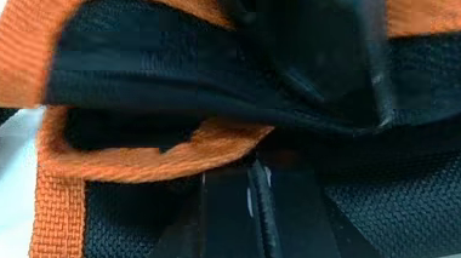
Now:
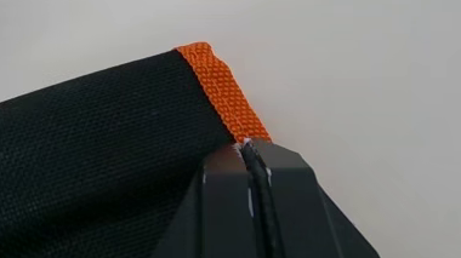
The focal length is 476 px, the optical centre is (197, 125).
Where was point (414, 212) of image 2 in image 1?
out of view
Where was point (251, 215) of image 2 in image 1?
on the gripper
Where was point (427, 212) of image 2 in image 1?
out of view
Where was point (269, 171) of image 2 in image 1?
on the gripper
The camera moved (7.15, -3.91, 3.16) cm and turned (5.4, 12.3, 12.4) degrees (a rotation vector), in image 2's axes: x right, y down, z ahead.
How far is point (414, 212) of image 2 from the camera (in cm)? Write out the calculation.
Match in image 1: out of view, so can't triangulate
Estimated depth ≈ 9.6 cm
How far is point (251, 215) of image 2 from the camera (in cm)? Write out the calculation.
Match in image 1: it moves with the camera, so can't triangulate
Estimated depth ≈ 6.8 cm
